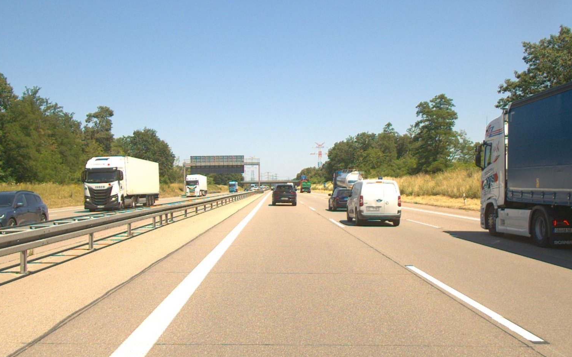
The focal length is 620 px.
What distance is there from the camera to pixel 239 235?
1916 centimetres

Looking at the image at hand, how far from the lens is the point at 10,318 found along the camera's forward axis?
7183 millimetres

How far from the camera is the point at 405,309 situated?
25.6 ft

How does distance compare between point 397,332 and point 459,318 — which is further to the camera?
point 459,318

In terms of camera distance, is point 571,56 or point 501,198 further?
point 571,56

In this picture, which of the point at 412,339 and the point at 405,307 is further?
the point at 405,307

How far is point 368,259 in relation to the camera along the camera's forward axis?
43.5 feet

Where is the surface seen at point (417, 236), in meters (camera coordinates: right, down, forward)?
(4.15, 1.73, 19.37)

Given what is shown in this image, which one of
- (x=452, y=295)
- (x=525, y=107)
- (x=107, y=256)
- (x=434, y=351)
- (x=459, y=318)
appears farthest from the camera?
(x=525, y=107)

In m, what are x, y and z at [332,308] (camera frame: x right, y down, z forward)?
(0.59, 1.59, 7.88)

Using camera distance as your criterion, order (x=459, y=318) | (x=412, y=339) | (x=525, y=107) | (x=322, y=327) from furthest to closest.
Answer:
(x=525, y=107), (x=459, y=318), (x=322, y=327), (x=412, y=339)

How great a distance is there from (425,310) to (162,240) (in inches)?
429

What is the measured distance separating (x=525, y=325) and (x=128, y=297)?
16.9ft

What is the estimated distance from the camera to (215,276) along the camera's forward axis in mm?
10513

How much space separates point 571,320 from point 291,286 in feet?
13.1

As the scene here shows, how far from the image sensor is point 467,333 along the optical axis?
653cm

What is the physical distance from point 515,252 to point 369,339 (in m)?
9.76

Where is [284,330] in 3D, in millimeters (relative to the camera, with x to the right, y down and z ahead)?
(-16, 1536, 6530)

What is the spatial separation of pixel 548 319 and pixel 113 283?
20.7 feet

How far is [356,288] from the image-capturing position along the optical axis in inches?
368

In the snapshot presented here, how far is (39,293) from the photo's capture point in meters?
8.79

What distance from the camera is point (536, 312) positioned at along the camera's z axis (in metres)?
7.71

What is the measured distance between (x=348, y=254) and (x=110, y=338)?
28.0 feet
